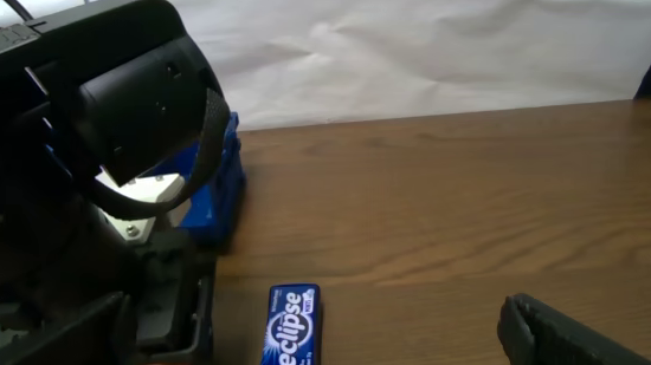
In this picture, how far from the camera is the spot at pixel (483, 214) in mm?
398 millimeters
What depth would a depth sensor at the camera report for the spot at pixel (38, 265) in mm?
148 millimeters
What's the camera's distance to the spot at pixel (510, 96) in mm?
605 millimeters
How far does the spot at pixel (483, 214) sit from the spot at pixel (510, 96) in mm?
296 millimeters
